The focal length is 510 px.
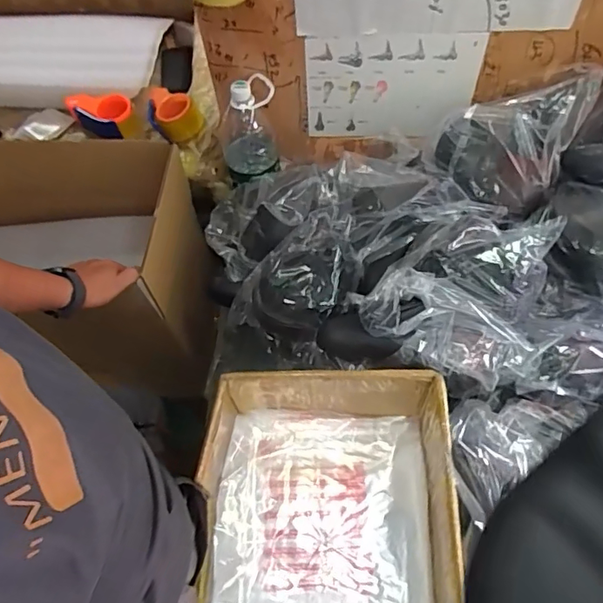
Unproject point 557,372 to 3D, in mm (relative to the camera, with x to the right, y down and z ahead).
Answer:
(336, 93, 673)

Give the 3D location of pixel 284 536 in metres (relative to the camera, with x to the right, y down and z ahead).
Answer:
(-0.025, 0.342, 0.744)

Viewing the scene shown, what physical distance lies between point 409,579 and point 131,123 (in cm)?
101.2

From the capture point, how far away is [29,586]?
246 millimetres

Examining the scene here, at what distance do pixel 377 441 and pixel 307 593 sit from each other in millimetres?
232

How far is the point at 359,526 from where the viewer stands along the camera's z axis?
738mm

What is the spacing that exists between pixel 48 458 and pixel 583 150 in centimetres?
78.7

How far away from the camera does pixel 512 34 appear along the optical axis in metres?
0.770

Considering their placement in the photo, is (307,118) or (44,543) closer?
(44,543)

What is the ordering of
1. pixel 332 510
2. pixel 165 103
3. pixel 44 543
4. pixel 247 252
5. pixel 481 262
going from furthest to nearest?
pixel 165 103
pixel 247 252
pixel 332 510
pixel 481 262
pixel 44 543

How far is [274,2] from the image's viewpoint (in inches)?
29.75

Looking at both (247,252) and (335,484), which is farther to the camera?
(247,252)

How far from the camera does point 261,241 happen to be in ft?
2.741

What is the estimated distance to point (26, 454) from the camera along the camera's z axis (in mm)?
285

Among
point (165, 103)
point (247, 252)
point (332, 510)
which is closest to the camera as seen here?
point (332, 510)

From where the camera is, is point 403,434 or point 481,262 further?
point 403,434

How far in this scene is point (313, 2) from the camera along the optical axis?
751 mm

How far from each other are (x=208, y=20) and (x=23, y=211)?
502 millimetres

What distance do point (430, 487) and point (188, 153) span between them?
0.782 metres

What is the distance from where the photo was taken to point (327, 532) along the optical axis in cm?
74.0

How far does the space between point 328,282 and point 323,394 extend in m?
0.161

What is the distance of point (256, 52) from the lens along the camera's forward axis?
82.4 cm

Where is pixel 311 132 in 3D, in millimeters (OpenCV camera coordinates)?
(19, -314, 952)
